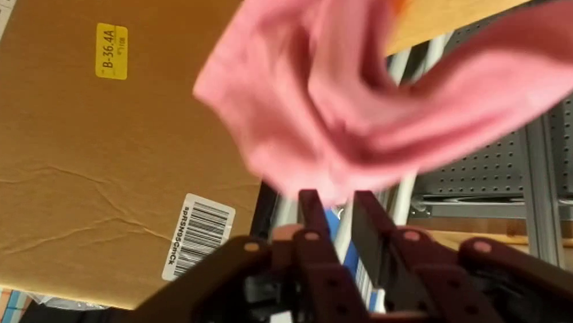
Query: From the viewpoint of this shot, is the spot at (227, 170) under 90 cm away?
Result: Yep
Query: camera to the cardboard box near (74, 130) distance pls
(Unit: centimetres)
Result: 33.3 cm
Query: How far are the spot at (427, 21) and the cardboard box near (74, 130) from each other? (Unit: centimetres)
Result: 33.5 cm
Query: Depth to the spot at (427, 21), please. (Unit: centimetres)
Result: 41.3 cm
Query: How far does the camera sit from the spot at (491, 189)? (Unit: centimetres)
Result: 88.5 cm
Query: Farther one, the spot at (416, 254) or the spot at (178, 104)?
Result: The spot at (178, 104)
